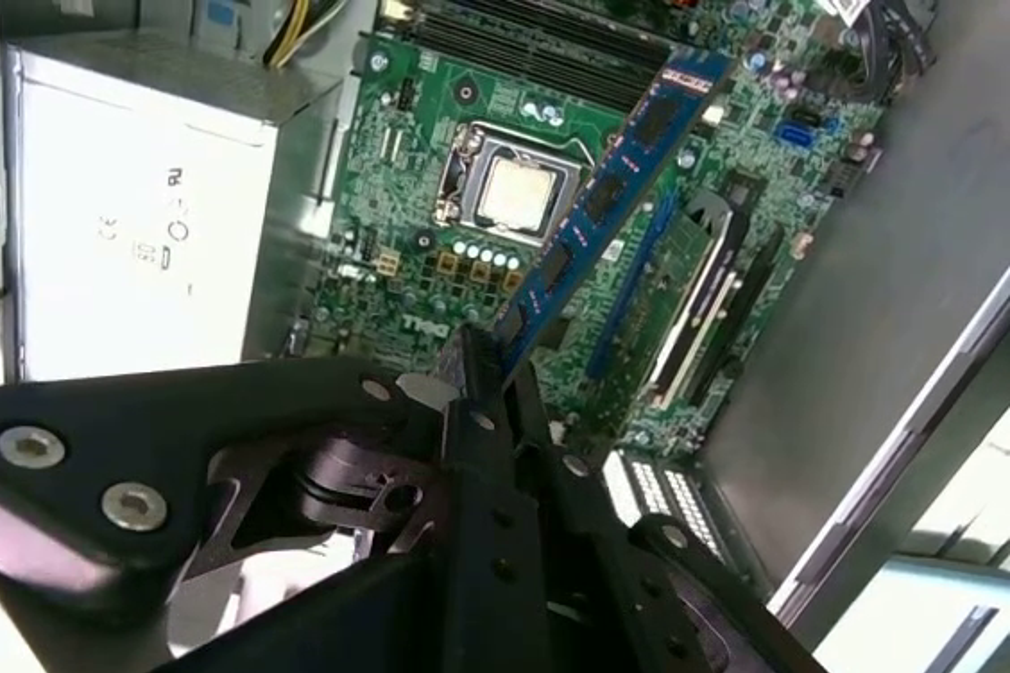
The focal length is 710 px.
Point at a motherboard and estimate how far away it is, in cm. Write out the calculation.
Position in the image: (495, 102)
Edges: (356, 110), (800, 263)
Span in pixels = sqrt((800 - 356)^2 + (263 - 110)^2) = 470 px
Actual span: about 24.2 cm
Distance = focal length * actual span / span in pixels = 710 * 24.2 / 470 = 36.6 cm
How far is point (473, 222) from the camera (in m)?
0.363
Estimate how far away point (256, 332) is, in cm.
27.6
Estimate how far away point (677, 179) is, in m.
0.352
